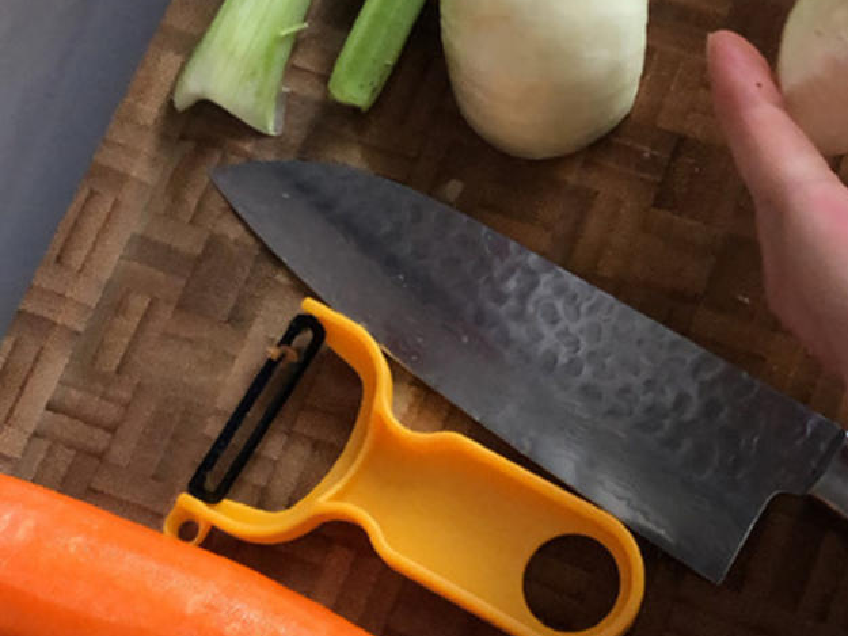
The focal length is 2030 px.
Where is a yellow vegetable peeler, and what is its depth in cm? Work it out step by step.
Location: (413, 497)
Opposite edges: (236, 412), (639, 602)
Apparent span = sqrt((639 - 236)^2 + (602 - 412)^2) = 446 px
Actual span: about 12.4 cm
Depth = focal length * actual span / apparent span = 2030 * 12.4 / 446 = 56.4 cm
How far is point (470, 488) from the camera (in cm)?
56.8
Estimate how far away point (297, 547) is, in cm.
57.3
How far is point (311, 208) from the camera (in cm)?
58.5
